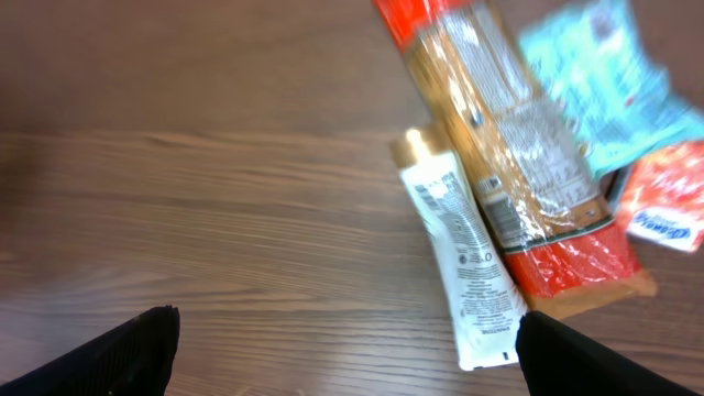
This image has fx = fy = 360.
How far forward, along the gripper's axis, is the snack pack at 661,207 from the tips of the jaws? Around 15.3 cm forward.
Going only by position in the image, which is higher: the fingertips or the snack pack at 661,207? The snack pack at 661,207 is higher in the image.
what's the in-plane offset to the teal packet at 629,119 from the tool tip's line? Just 19.9 cm right and 1.7 cm up.
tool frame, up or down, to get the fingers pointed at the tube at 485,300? For pointing at the tube at 485,300, the required vertical shift in the tool frame is down.
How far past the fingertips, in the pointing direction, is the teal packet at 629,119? Still 18.2 cm.
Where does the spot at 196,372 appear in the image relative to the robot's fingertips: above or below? The spot at 196,372 appears below the robot's fingertips in the image.
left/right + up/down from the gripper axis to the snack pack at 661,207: It's 21.9 cm right and 3.9 cm down in the gripper's frame.
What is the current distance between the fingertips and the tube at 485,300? It's 21.3 cm.
